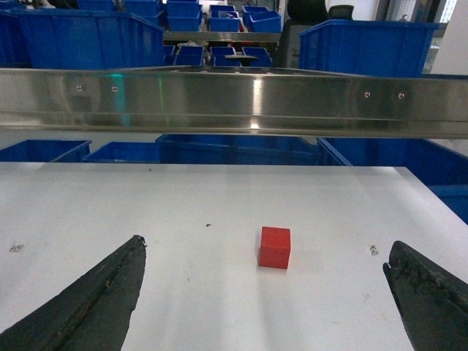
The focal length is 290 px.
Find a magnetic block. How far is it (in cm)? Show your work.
Position in the image: (275, 246)
Edges: (273, 266), (277, 228)
Size in the image = sqrt((277 - 273)^2 + (266 - 228)^2) = 38 px
Actual size ≈ 4.5 cm
Distance from the camera = focal length * actual size / size in the image = 290 * 4.5 / 38 = 34.3 cm
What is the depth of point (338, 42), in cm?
88.7
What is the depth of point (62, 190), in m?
0.482
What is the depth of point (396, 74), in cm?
92.9
